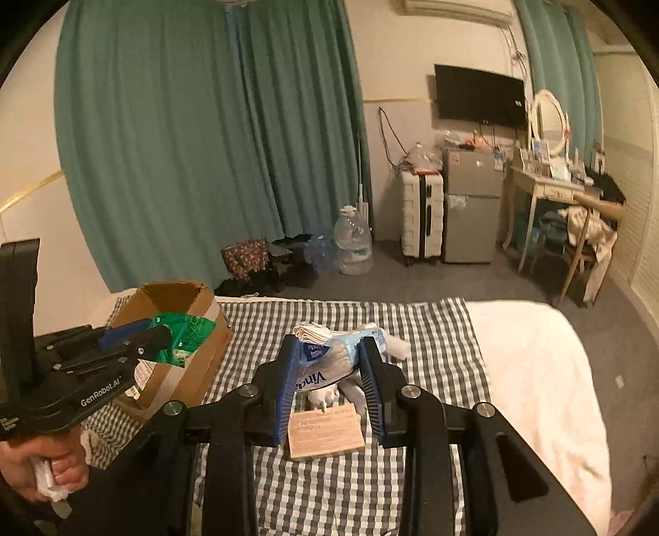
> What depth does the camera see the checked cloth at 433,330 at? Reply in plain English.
Seen from the camera, the checked cloth at 433,330 lies at a depth of 0.45 m.
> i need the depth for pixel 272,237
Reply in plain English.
The range from the camera to pixel 272,237 is 2.21 m.
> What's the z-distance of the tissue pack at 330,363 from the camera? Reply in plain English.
Along the camera's viewing axis, the tissue pack at 330,363 is 0.12 m out.
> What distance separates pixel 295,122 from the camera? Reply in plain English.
The distance between the lens and pixel 295,122 is 1.73 m.
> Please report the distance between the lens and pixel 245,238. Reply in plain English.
The camera's distance to pixel 245,238 comes out to 1.90 m.
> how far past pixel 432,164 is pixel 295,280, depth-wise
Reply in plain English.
The difference in camera distance, pixel 295,280 minus pixel 432,164, is 0.33 m.
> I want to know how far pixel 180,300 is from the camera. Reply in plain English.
The camera's distance to pixel 180,300 comes out to 0.49 m.
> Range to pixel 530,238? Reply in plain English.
Pixel 530,238 lies at roughly 1.34 m from the camera.
